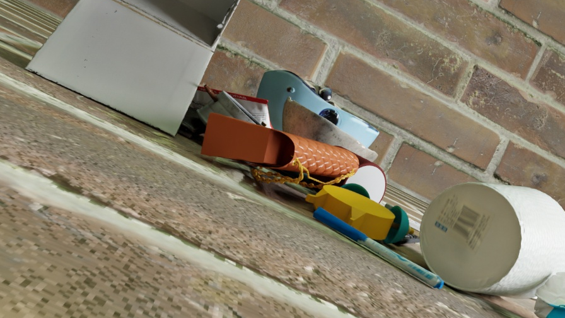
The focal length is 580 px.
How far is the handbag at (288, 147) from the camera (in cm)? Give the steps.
Edges: (204, 133), (354, 174)
Actual size ≈ 17.5 cm
Size in the image = √((354 − 204)² + (174 − 133)²) = 156 px
Distance = focal length × actual size / size in the image = 580 × 17.5 / 156 = 65.1 cm
